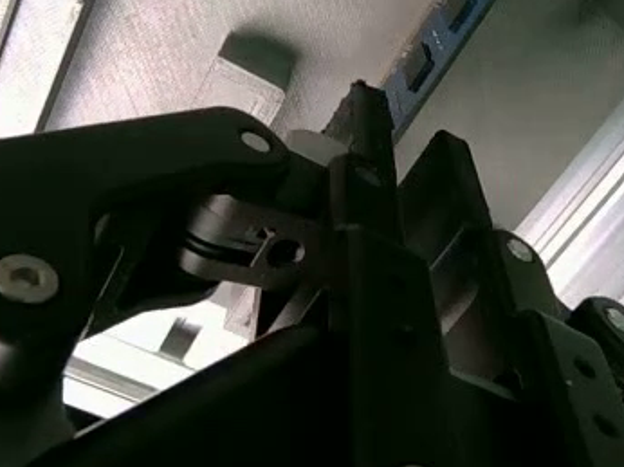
What is the distance between the camera and point [619, 119], in inches? Return JSON.
Answer:
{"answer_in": 6.9}
Which is nearer in depth, point [136, 13] or point [365, 397]? Return JSON.
Answer:
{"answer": "point [365, 397]"}
Is the camera more than 10 in away from point [163, 65]? Return JSON.
Answer:
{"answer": false}
Estimate the camera's range to point [550, 410]. Answer in inches. Return JSON.
Answer:
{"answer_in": 3.4}
In this picture, how far from the camera is point [561, 155], in inches? Return JSON.
Answer:
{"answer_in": 7.0}
How far is point [561, 155] away from point [550, 410], in inches? Return JSON.
Answer:
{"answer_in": 4.1}
